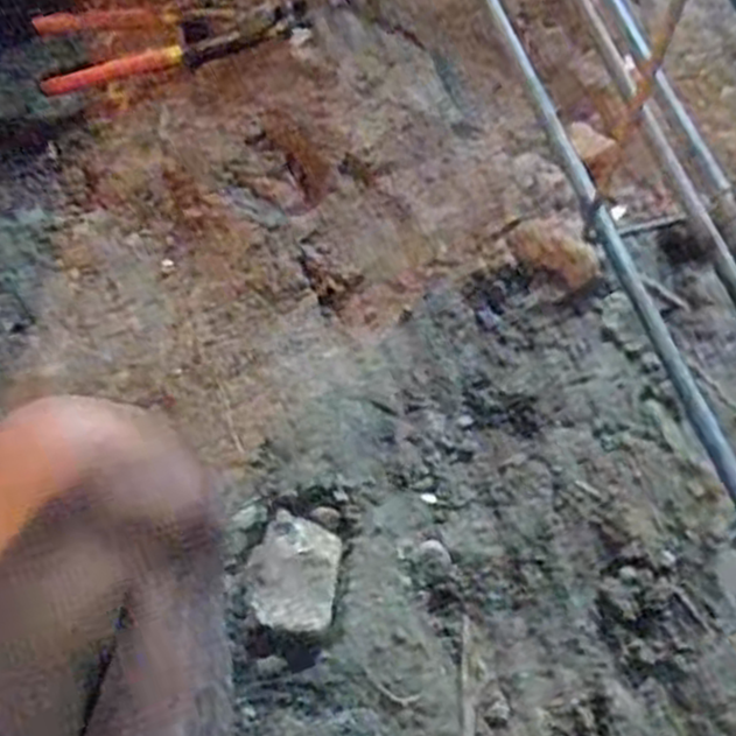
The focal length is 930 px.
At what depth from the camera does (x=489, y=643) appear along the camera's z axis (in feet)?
2.044

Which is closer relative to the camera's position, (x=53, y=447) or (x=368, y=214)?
(x=53, y=447)

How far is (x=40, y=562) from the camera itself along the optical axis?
1.276 ft

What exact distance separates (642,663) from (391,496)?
20.1 centimetres

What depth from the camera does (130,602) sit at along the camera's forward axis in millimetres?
399

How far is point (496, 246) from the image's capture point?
2.438 feet

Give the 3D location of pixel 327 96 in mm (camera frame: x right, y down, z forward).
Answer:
(-35, -232, 795)

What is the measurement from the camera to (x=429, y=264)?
747 millimetres

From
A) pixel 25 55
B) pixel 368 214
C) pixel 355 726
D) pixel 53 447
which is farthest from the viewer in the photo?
pixel 25 55

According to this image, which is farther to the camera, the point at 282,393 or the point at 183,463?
the point at 282,393

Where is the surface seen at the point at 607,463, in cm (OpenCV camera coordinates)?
(17.1, 6.8, 66.6)

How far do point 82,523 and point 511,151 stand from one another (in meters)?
0.525

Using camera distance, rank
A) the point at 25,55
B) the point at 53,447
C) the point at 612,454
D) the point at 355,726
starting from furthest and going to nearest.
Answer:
the point at 25,55 → the point at 612,454 → the point at 355,726 → the point at 53,447

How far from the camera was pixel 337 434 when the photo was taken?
0.676m

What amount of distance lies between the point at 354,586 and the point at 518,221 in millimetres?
318

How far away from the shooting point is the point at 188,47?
817mm

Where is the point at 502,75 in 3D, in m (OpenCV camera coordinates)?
(0.120, -0.263, 0.845)

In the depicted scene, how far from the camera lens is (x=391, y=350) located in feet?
2.354

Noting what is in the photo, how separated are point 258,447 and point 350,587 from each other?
12.1cm

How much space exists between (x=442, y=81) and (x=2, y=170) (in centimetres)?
38.8

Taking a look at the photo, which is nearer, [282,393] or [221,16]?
[282,393]

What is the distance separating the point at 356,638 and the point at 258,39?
51.8 centimetres

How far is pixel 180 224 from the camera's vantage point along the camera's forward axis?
29.76 inches
